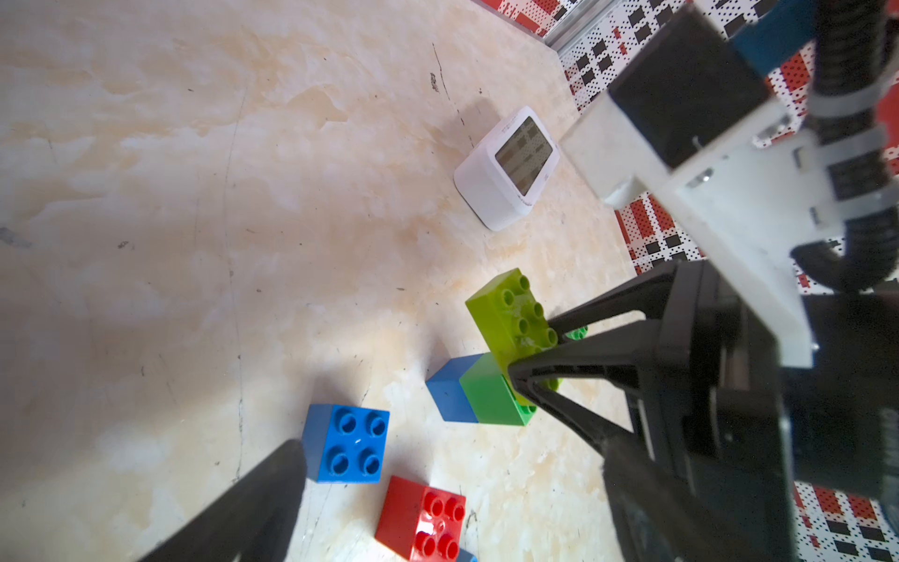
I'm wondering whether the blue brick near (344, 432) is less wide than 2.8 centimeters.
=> No
